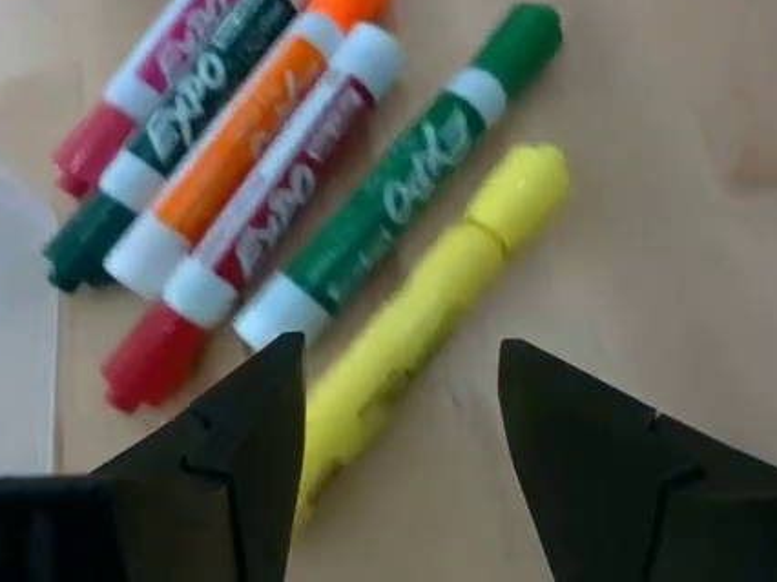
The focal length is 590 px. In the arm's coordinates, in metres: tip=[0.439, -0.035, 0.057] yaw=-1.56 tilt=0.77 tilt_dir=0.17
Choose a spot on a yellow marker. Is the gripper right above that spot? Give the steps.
Yellow marker: pixel (414, 327)
Where the gripper would land: (422, 400)
Error right in the picture ≈ 0.000 m
Error up in the picture ≈ 0.014 m
Picture right, in the arm's axes = (cos(yaw), sin(yaw)) = (cos(-1.56), sin(-1.56)) = (0.011, -1.000)
Picture up, in the arm's axes = (-sin(yaw), cos(yaw)) = (1.000, 0.011)
Move = error right * picture right + error up * picture up = 0.000 * (0.011, -1.000) + 0.014 * (1.000, 0.011) = (0.014, 0.000) m
Goal = tip + move = (0.439, -0.035) + (0.014, 0.000) = (0.453, -0.035) m
Length of the move = sqrt(0.014^2 + 0.000^2) = 0.014 m
Lined up (within 0.02 m)? 0.014 < 0.02, so yes
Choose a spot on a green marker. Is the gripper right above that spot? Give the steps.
Green marker: pixel (405, 172)
Where the gripper would land: (422, 400)
Error right in the picture ≈ 0.000 m
Error up in the picture ≈ 0.053 m
Picture right, in the arm's axes = (cos(yaw), sin(yaw)) = (cos(-1.56), sin(-1.56)) = (0.011, -1.000)
Picture up, in the arm's axes = (-sin(yaw), cos(yaw)) = (1.000, 0.011)
Move = error right * picture right + error up * picture up = 0.000 * (0.011, -1.000) + 0.053 * (1.000, 0.011) = (0.053, 0.001) m
Goal = tip + move = (0.439, -0.035) + (0.053, 0.001) = (0.492, -0.034) m
Length of the move = sqrt(0.053^2 + 0.001^2) = 0.053 m
Lined up (within 0.02 m)? 0.053 >= 0.02, so no
